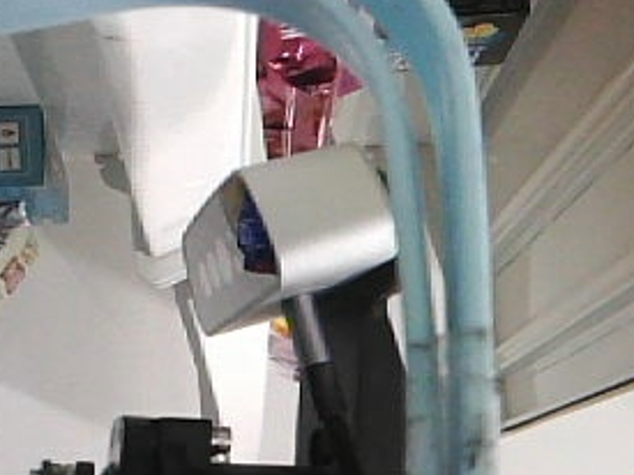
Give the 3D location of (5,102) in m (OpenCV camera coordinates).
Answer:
(-0.283, -0.122, 1.106)

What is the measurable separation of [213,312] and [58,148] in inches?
38.90

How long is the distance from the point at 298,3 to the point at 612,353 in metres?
0.802

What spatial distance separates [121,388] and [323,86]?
923 mm

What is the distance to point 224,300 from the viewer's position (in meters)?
0.267

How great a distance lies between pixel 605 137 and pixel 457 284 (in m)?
0.773

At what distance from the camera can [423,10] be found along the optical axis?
10.9cm

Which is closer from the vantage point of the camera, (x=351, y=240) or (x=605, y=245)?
(x=351, y=240)

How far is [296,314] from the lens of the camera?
251mm

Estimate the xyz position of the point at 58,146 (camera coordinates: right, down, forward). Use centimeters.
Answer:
(-26.2, -9.2, 122.1)

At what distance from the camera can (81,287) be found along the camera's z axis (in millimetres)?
1384

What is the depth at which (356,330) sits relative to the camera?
0.846 ft

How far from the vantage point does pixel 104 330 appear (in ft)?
4.513

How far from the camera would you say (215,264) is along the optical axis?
0.269 metres

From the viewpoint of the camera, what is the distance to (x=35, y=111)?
1.119 meters

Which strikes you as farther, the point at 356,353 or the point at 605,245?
the point at 605,245

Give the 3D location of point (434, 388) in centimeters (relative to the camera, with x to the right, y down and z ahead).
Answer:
(1.1, 1.4, 10.3)

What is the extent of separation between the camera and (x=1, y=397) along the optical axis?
4.433ft

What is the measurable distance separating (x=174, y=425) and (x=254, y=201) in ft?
0.190

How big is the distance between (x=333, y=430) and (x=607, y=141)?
636mm
